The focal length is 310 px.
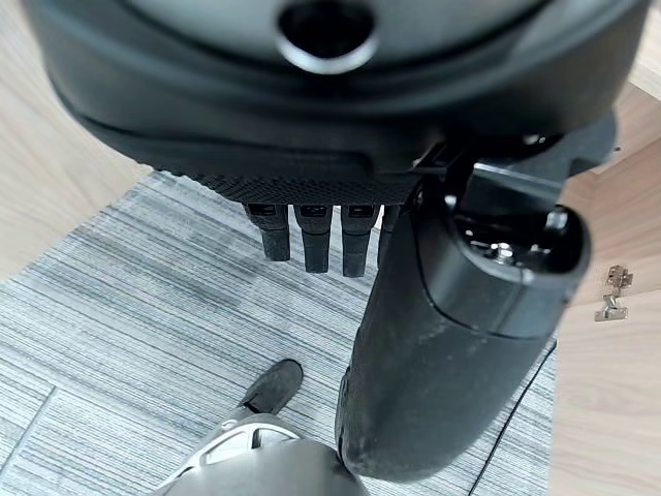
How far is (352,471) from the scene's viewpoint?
0.10 meters

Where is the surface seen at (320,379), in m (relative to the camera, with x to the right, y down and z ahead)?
(-0.043, 0.212, 0.555)

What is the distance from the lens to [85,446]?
1.544 feet

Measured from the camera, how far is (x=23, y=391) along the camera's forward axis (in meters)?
0.47

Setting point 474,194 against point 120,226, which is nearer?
point 474,194

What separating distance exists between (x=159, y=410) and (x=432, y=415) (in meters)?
0.57

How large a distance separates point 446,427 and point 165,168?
0.09m

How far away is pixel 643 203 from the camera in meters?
0.52

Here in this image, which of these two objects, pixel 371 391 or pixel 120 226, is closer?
pixel 371 391

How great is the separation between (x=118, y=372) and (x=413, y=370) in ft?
1.96

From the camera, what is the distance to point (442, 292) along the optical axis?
0.182ft

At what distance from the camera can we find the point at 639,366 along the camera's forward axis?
444 mm

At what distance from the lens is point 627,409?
446mm

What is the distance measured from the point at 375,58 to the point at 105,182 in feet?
2.10

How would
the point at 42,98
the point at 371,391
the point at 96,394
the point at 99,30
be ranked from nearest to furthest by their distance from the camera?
the point at 99,30
the point at 371,391
the point at 42,98
the point at 96,394

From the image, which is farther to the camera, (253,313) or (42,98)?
(253,313)

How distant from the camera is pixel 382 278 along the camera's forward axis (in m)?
0.07

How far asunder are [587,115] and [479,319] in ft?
0.12

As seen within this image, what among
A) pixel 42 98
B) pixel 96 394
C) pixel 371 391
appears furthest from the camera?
pixel 96 394

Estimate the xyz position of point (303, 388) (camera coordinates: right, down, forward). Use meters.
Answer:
(-0.073, 0.224, 0.547)

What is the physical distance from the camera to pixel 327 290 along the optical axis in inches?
23.31

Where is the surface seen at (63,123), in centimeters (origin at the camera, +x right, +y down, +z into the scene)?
(-33.8, -16.4, 37.3)

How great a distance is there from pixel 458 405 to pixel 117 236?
643 mm
